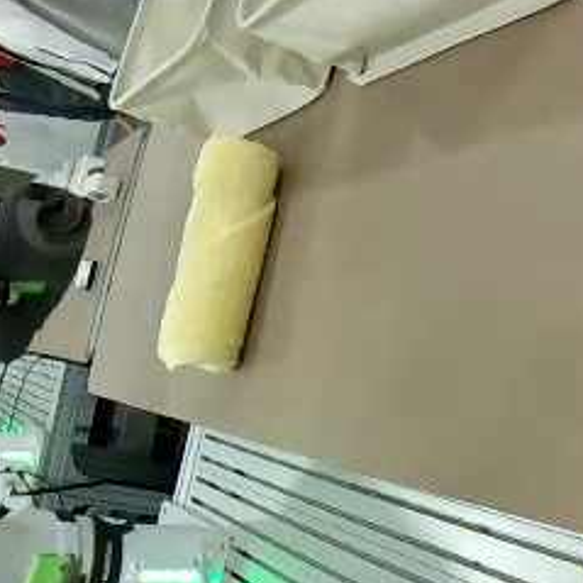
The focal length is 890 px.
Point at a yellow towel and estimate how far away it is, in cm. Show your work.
Position in the image: (208, 308)
Opposite edges: (196, 367), (246, 139)
Span in pixels = √((246 − 196)² + (367 − 139)²) = 233 px
Physical span ≈ 21.5 cm
Distance from the camera = focal length × physical span ÷ span in pixels = 890 × 21.5 ÷ 233 = 82.1 cm
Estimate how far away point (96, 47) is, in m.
1.938
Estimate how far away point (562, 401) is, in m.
0.458
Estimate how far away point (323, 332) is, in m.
0.694
